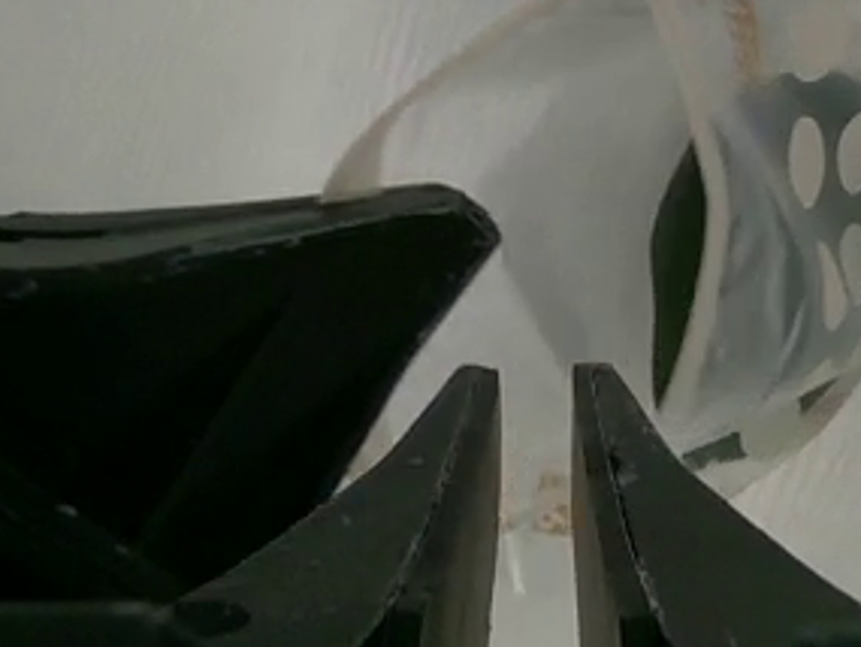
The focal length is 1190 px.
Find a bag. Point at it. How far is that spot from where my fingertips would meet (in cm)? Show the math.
Where the fingertips would meet: pixel (532, 386), depth ≈ 14.9 cm
Bag: pixel (666, 182), depth ≈ 32.9 cm
Ahead = object depth - fingertip depth = 32.9 - 14.9 = 18.0 cm
Right of the fingertips ≈ 3.3 cm
Down from the fingertips ≈ -3.2 cm
Distance = sqrt(ahead^2 + right^2 + down^2) = sqrt(18.0^2 + 3.3^2 + (-3.2)^2) = 18.6 cm
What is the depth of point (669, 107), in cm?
32.8
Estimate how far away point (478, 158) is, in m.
0.348
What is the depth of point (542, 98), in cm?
34.1
